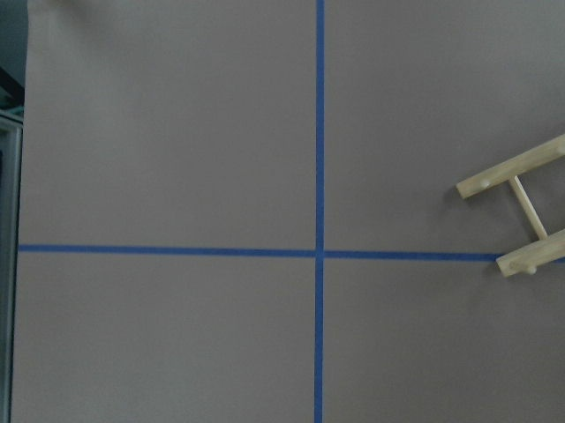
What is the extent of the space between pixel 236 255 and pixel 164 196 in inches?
4.73

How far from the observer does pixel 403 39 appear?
0.50m

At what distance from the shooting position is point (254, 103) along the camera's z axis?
0.52 meters

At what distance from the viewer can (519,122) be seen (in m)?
0.49

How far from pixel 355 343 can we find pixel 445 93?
12.65 inches

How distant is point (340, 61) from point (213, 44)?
164 millimetres

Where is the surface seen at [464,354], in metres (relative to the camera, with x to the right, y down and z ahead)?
(0.215, 0.167, 0.482)

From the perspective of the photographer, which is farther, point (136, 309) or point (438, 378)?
point (136, 309)

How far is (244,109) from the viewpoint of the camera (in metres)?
0.52

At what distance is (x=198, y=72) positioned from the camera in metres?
0.53

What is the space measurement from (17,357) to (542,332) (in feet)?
2.16

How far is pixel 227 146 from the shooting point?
0.52 m

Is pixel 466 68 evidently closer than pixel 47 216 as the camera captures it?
Yes

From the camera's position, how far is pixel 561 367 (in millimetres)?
471

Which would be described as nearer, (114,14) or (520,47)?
(520,47)

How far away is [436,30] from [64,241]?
54.2cm

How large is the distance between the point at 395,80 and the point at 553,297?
0.32 metres

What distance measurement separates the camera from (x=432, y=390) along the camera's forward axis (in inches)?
19.08

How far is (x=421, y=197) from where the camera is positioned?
0.49m

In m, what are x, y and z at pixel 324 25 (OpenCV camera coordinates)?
(0.052, -0.235, 0.513)

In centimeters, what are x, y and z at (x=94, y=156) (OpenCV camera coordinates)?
(-24.8, -7.5, 53.8)
